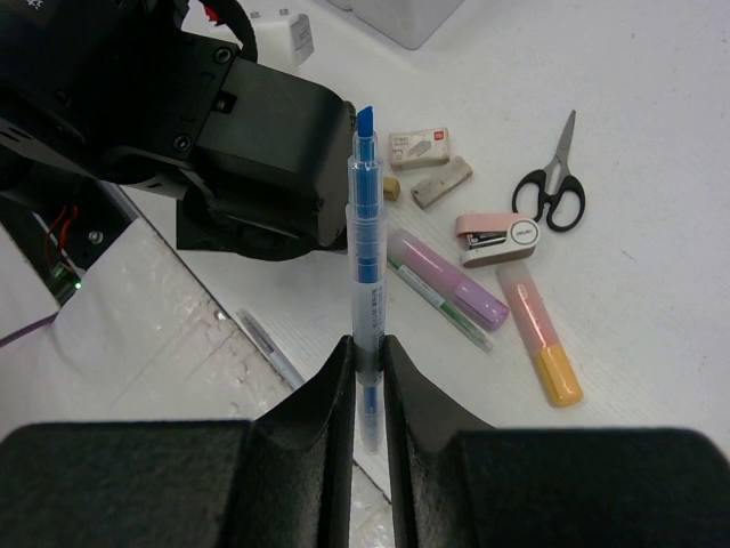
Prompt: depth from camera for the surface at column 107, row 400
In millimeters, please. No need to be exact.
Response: ~414 mm

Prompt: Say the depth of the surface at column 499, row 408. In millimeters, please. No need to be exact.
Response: ~349 mm

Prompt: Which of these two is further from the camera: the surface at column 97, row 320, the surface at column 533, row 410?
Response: the surface at column 97, row 320

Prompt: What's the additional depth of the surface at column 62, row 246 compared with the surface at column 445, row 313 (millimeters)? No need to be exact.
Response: ~91 mm

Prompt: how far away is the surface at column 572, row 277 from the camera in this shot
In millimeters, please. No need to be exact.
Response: ~363 mm

